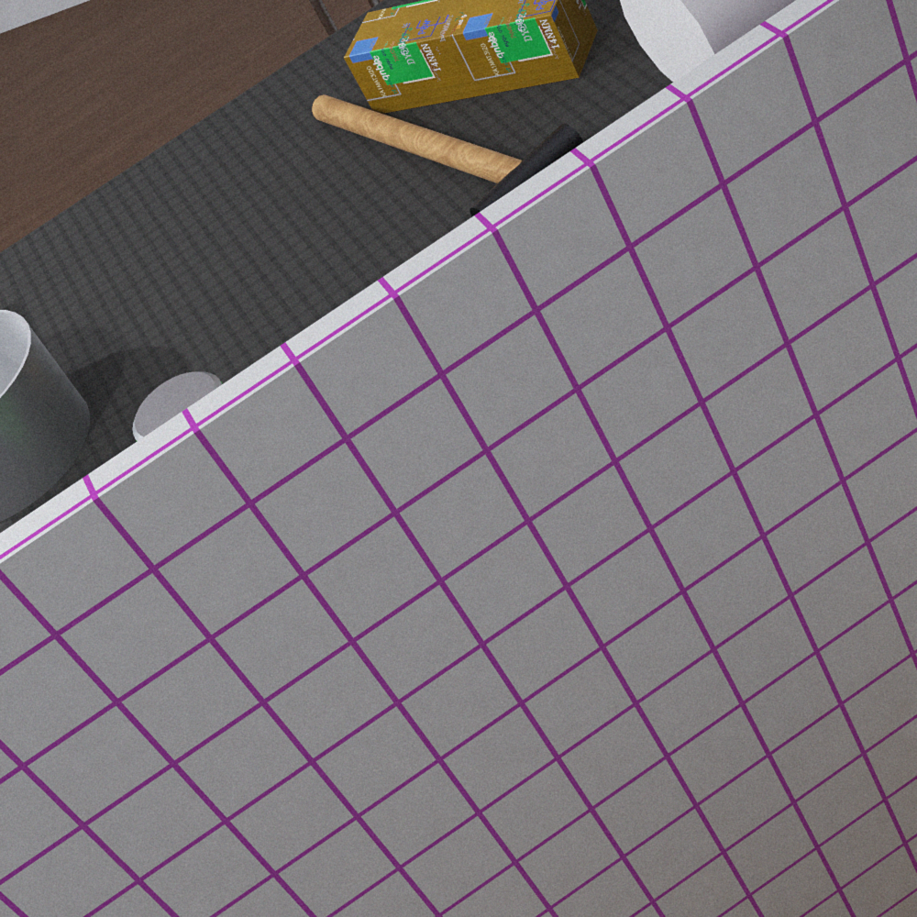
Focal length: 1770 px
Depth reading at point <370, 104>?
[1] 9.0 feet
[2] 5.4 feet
[2]
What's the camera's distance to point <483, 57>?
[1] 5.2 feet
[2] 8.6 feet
[1]
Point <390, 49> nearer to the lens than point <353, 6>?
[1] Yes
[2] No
[1]
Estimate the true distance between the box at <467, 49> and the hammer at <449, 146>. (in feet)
0.4 feet
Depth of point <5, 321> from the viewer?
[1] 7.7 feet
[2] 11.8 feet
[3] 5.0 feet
[3]
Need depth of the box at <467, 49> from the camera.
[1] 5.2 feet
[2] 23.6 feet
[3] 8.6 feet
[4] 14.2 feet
[1]
